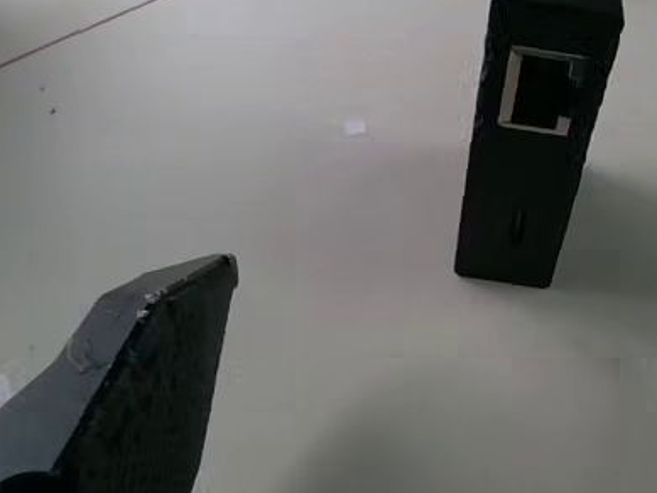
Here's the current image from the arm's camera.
[INFO] measured depth of the spot at pixel <424, 250>: 14.1 cm
[INFO] depth of the spot at pixel <542, 353>: 12.1 cm
[INFO] proximity winner the spot at pixel <191, 333> vs the spot at pixel <461, 323>: the spot at pixel <191, 333>
[INFO] distant one of the spot at pixel <296, 444>, the spot at pixel <38, 406>: the spot at pixel <296, 444>
[INFO] the spot at pixel <563, 44> camera depth: 9.9 cm
[INFO] the spot at pixel <461, 323> ↔ the spot at pixel <296, 444> distance: 3.9 cm
[INFO] line length the spot at pixel <38, 406> to the spot at pixel <424, 250>: 9.0 cm
[INFO] real distance the spot at pixel <191, 333> to the spot at pixel <542, 353>: 6.7 cm
